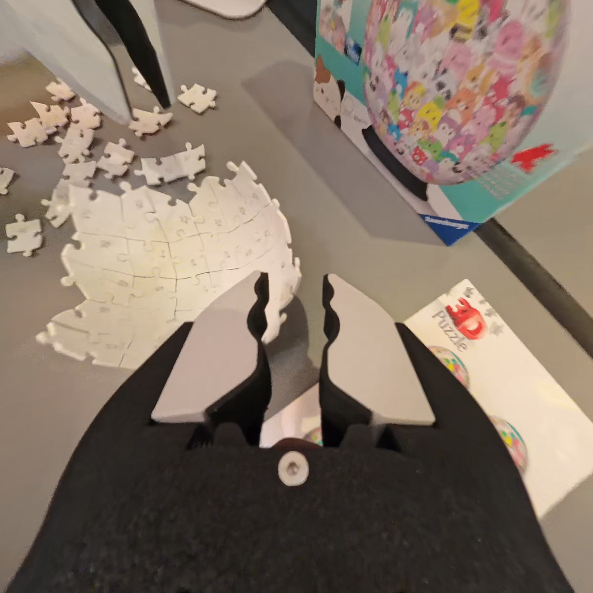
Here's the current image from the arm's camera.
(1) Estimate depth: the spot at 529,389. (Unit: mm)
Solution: 182 mm
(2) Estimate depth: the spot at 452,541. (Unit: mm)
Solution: 41 mm
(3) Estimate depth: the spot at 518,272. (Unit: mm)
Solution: 202 mm
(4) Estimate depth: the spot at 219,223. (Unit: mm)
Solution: 175 mm
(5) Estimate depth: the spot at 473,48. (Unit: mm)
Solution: 119 mm
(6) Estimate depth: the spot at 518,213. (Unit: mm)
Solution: 214 mm
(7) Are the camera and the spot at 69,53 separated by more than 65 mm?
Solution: yes
